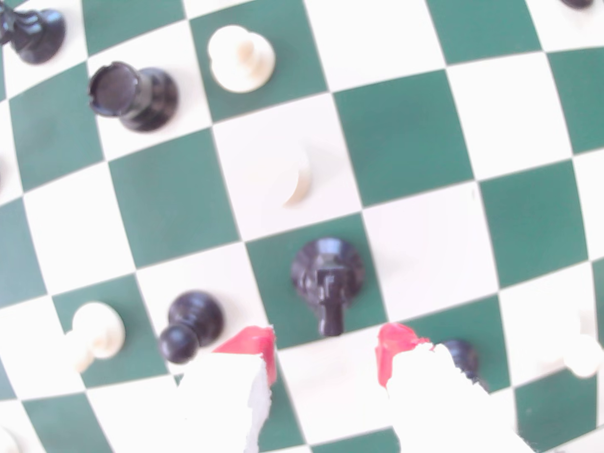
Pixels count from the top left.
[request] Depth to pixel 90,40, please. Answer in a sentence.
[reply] I'd estimate 6.0 in.
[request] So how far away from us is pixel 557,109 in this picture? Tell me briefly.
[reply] 5.9 in or so.
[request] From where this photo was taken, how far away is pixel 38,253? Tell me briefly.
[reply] 6.3 in or so.
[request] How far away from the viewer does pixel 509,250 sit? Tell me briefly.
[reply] 6.1 in from the camera.
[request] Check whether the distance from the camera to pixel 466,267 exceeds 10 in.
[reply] No.
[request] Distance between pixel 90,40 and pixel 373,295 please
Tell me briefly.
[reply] About 5.0 in apart.
